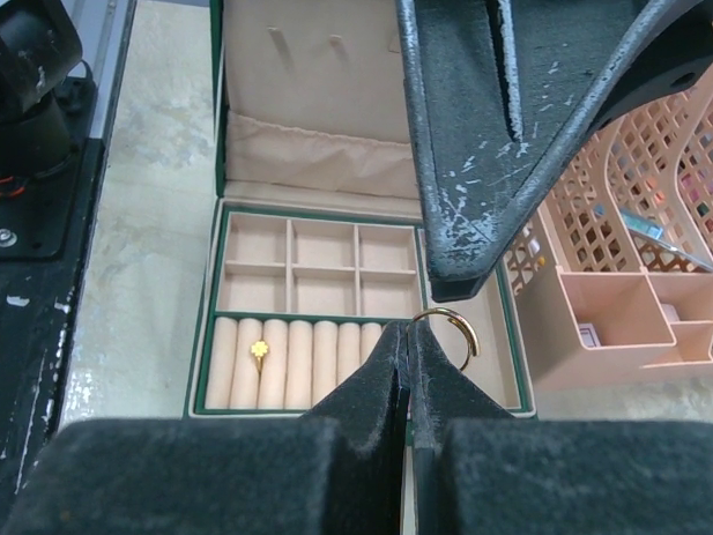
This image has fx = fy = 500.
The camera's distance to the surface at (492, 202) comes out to eleven centimetres.
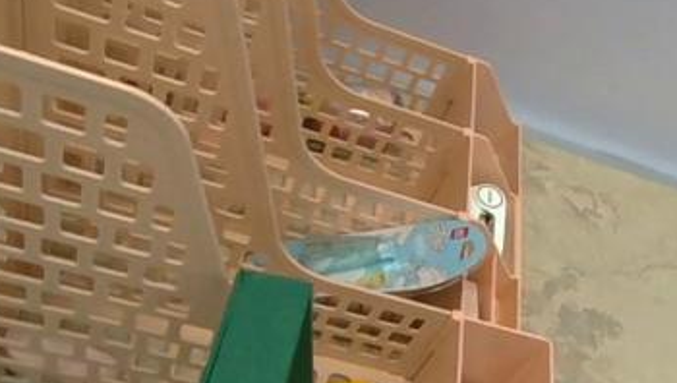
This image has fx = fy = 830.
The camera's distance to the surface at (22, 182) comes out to thirty-three centimetres.
